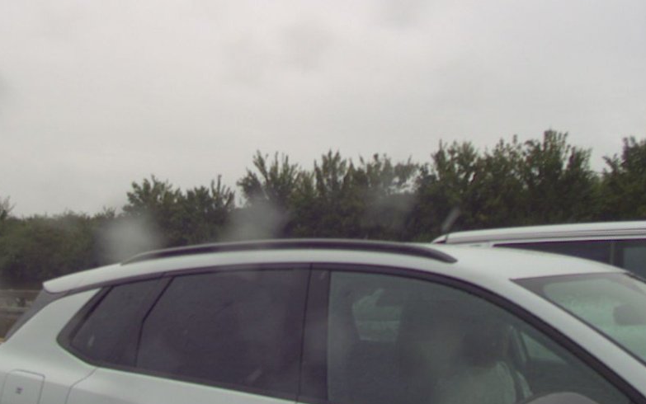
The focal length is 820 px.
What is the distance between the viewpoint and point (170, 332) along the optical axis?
4.08 m

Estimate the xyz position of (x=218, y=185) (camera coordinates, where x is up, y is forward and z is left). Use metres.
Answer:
(1.04, 52.56, 6.78)

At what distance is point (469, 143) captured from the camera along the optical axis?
43.0 metres

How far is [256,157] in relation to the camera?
4958cm

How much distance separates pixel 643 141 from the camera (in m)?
37.6

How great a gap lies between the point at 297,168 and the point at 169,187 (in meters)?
9.95

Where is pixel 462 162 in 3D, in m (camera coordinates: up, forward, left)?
(1.80, 41.91, -6.65)

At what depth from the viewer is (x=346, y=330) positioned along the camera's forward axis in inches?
129

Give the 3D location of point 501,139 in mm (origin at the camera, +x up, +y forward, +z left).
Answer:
(2895, 42292, -8557)

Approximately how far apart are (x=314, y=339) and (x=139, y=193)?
51917 millimetres

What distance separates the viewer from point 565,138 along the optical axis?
1592 inches

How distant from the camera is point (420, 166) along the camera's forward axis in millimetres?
43694

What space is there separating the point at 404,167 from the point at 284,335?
41.4 metres

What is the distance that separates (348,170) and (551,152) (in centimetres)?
1182

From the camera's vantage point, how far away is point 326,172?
4653 cm

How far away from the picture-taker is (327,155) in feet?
156

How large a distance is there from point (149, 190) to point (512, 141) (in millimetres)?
24870

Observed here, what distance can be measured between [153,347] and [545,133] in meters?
37.7
